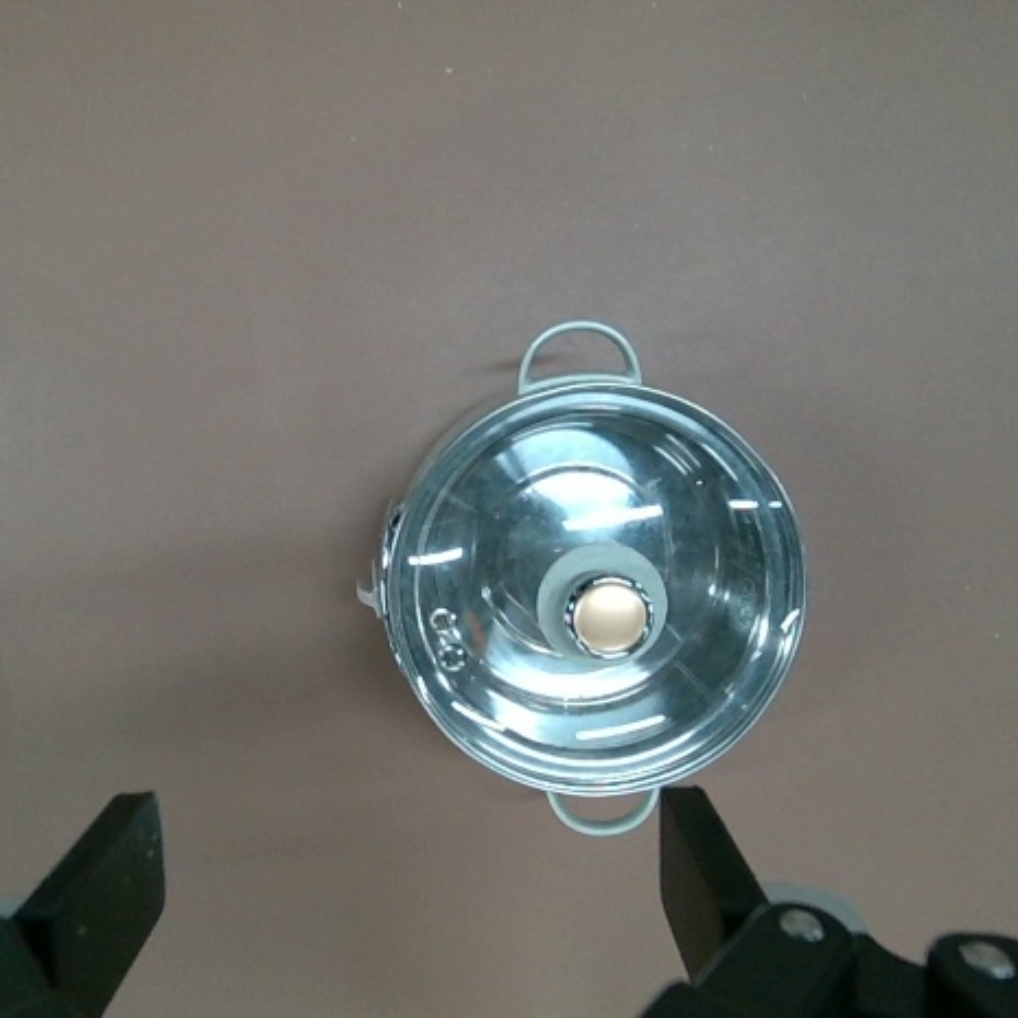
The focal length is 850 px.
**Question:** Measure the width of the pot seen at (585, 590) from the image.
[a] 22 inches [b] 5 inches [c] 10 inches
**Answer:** c

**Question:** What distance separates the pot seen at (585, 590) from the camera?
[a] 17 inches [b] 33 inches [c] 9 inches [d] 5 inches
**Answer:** a

